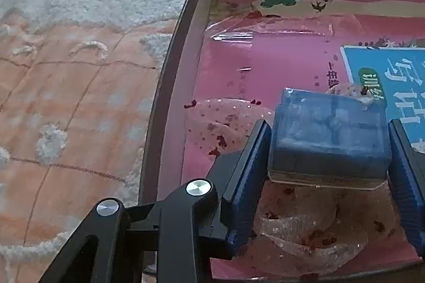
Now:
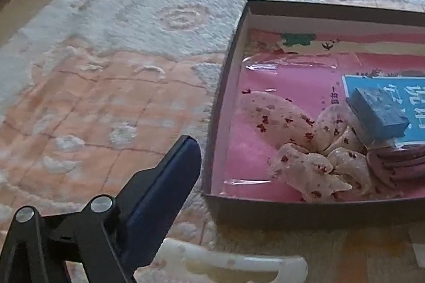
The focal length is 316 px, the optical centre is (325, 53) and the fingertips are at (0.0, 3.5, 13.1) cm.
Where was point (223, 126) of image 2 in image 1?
[172, 133]
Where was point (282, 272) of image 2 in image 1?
out of view
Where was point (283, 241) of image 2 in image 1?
out of view
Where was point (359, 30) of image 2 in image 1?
out of view
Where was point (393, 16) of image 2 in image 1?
out of view
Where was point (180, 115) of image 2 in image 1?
[121, 112]
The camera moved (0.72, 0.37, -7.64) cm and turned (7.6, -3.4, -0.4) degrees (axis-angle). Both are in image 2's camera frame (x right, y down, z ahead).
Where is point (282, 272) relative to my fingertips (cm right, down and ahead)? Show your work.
Same point in image 1: out of view, so can't triangulate
Depth ≈ 11.9 cm
Right of the camera ≈ -2.0 cm
Down from the camera ≈ 10.1 cm
Offset = (right, down, depth) − fingertips = (-2.0, 10.1, 11.9) − (0.0, 3.5, 13.1) = (-2.0, 6.6, -1.2) cm
Between the fingers? no
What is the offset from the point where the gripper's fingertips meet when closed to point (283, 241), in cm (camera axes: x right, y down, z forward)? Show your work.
Same point in image 1: out of view, so can't triangulate
Depth ≈ 15.6 cm
Right of the camera ≈ -2.4 cm
Down from the camera ≈ 10.8 cm
Offset = (right, down, depth) − fingertips = (-2.4, 10.8, 15.6) − (0.0, 3.5, 13.1) = (-2.4, 7.3, 2.5) cm
Between the fingers? no
